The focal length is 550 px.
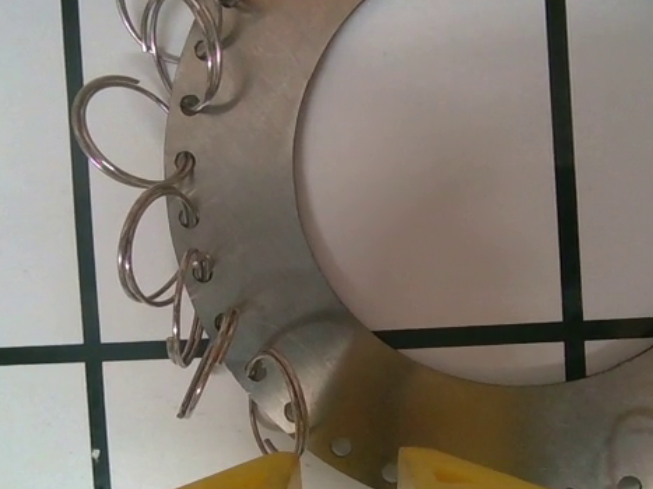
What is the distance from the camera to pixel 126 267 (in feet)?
0.384

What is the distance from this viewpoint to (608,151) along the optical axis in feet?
0.349

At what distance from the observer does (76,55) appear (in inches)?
4.72

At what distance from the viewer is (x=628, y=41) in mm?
106

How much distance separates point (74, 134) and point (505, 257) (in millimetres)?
93

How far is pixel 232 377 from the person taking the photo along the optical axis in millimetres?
114

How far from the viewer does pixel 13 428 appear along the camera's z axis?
0.392 feet

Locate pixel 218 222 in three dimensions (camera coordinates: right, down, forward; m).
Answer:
(-0.022, -0.004, 0.115)

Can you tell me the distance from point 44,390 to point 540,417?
10.4 cm

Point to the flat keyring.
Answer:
(256, 285)

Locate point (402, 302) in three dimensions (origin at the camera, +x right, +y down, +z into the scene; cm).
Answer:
(1.5, 1.2, 11.0)

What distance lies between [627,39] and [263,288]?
0.281ft

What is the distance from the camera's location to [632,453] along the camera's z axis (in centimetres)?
10.4

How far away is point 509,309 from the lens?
0.353 ft
